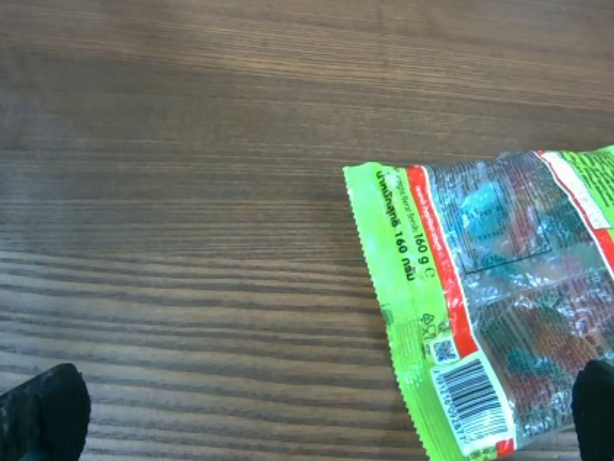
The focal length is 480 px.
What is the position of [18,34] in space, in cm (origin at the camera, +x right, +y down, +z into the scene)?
(-16.1, -11.0, 27.0)

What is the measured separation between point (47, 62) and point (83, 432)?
9.18 inches

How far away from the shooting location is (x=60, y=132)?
241mm

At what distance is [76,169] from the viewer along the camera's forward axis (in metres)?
0.232

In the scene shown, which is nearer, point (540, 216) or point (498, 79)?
point (540, 216)

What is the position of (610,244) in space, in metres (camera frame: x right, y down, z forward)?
(0.139, 0.006, 0.208)

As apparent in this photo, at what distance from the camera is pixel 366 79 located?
0.285 m

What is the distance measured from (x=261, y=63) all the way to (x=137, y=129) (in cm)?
8.3

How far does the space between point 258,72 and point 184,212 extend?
4.02 inches

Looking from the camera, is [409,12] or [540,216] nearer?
[540,216]

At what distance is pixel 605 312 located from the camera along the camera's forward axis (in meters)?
0.194

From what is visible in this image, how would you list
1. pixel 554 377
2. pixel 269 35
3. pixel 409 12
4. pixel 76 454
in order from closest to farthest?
1. pixel 76 454
2. pixel 554 377
3. pixel 269 35
4. pixel 409 12

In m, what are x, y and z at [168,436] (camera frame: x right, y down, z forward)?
(-0.052, 0.077, 0.181)

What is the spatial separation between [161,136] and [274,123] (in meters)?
0.060

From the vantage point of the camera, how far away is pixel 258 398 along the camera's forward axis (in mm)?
191

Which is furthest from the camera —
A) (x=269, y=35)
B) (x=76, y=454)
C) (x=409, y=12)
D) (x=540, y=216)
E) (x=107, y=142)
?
(x=409, y=12)

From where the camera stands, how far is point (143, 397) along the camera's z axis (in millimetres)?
187

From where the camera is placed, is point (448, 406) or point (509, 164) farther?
point (509, 164)

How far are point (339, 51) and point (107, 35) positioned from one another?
13.7cm

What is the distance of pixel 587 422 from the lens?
8.5 cm

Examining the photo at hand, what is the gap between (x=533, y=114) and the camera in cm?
28.7

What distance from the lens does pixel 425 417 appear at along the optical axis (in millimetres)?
184

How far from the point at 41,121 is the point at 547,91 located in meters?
0.299
